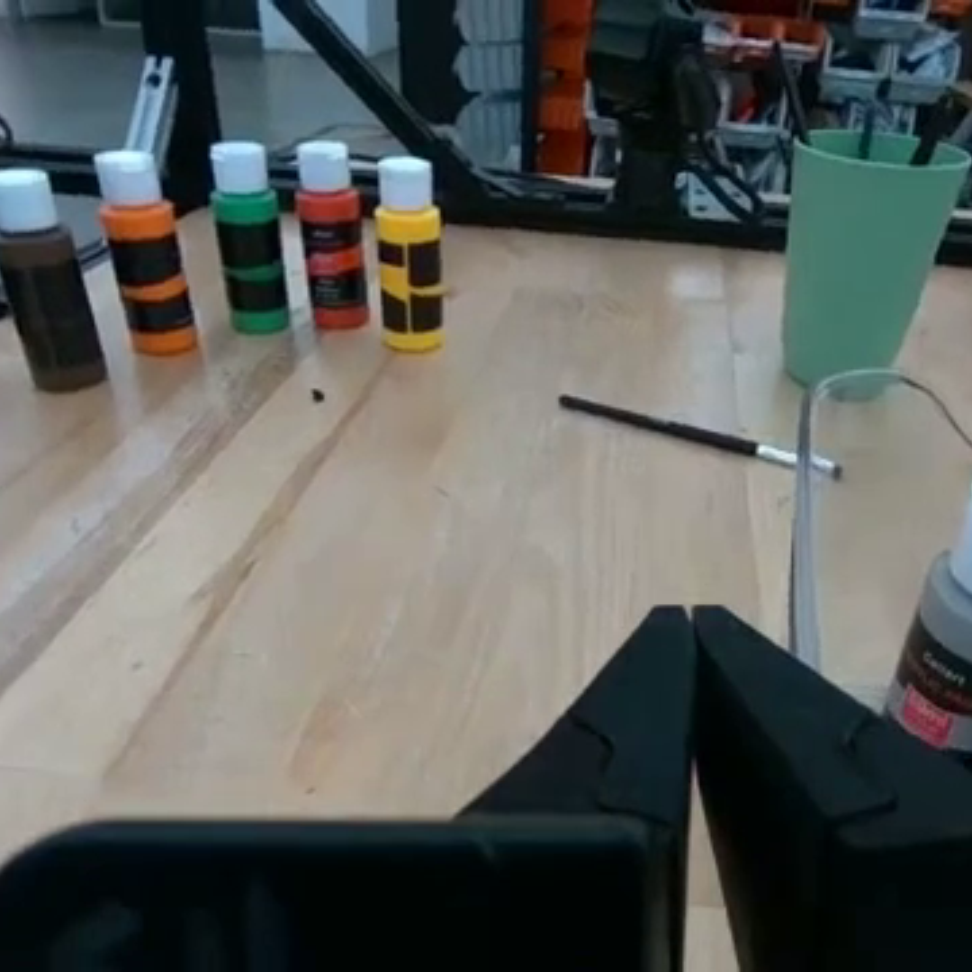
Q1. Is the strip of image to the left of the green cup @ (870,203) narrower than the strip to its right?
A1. no

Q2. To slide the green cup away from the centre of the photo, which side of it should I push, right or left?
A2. left

